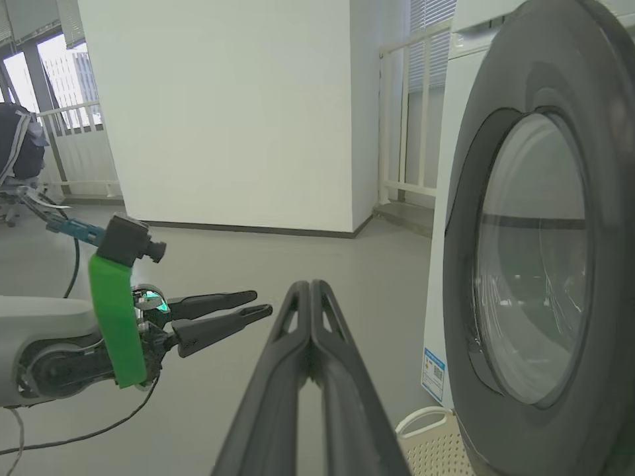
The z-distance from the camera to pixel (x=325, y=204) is 186.4 cm.
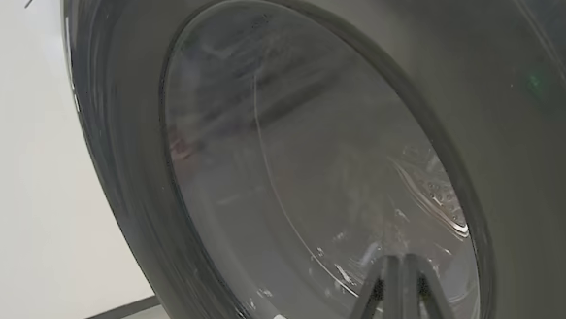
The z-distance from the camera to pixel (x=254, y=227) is 42.8 cm.
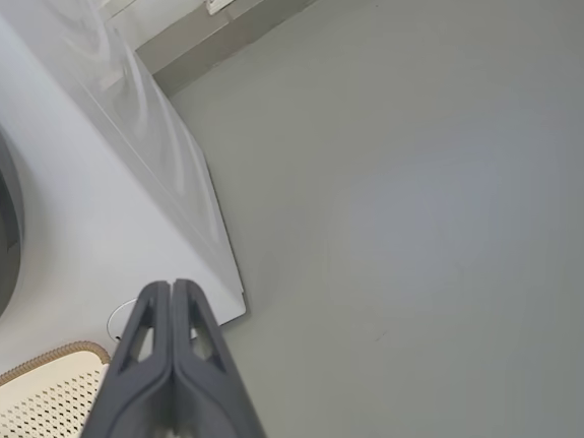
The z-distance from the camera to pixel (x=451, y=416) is 47.5 cm.
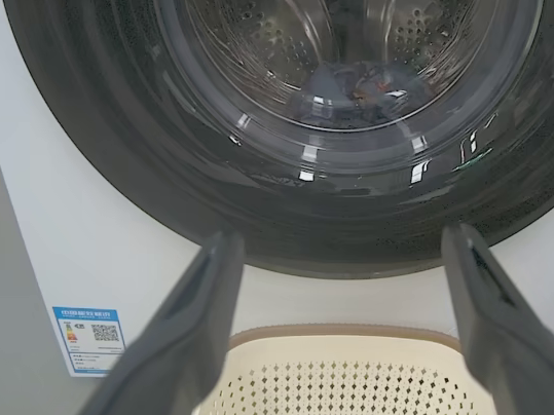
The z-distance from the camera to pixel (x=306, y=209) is 43.2 cm.
